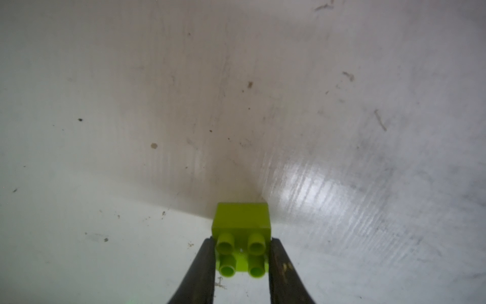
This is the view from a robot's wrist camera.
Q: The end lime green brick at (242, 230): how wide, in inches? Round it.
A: around 1 in
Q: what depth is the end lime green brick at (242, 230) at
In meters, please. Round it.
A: around 0.09 m
